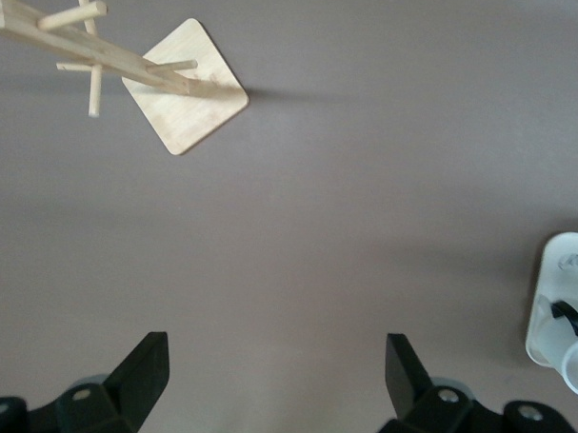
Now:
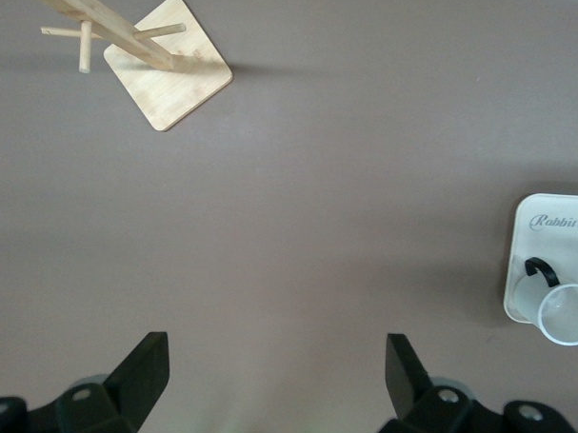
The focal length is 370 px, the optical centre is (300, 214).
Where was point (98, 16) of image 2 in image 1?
[108, 59]
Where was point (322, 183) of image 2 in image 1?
[338, 212]
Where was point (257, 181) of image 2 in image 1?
[271, 207]
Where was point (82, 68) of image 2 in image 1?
[91, 113]
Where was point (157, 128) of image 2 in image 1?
[173, 152]
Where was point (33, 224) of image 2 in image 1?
[54, 241]
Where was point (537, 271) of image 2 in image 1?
[564, 316]
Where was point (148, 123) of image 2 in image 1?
[163, 146]
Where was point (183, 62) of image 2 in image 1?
[199, 86]
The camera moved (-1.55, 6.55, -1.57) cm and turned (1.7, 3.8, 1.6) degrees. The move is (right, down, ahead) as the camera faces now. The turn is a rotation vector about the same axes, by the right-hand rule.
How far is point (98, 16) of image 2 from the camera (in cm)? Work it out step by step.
In image 1: (108, 59)
Lens distortion: small
Without the rotation = (108, 59) rotated by (-1.7, -3.8, -1.6) degrees = (74, 72)
Disparity in y = 72 - 16 = 56 px
Pixels from centre = 72 - 214 = -142 px
Depth = (focal length * move down - pixels from centre * move ahead) / disparity = (370 * 6.55 - (-142) * (-1.57)) / 56 = (2423.5 - 222.94) / 56 = 2200.56 / 56 = 39.3 cm
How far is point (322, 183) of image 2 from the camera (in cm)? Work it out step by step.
In image 1: (338, 212)
Lens distortion: small
Without the rotation = (338, 212) rotated by (-1.7, -3.8, -1.6) degrees = (313, 222)
Disparity in y = 222 - 183 = 39 px
Pixels from centre = 222 - 214 = 8 px
Depth = (focal length * move down - pixels from centre * move ahead) / disparity = (370 * 6.55 - 8 * (-1.57)) / 39 = (2423.5 - (-12.56)) / 39 = 2436.06 / 39 = 62.5 cm
